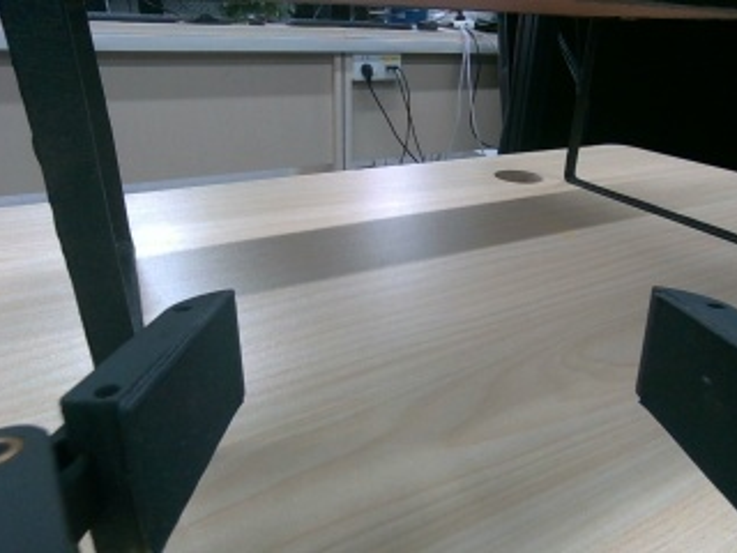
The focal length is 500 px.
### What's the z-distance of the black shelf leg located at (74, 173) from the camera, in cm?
10 cm

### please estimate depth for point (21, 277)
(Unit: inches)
9 in

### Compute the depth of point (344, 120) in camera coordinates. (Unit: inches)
55 in

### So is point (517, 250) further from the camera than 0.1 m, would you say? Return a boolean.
true

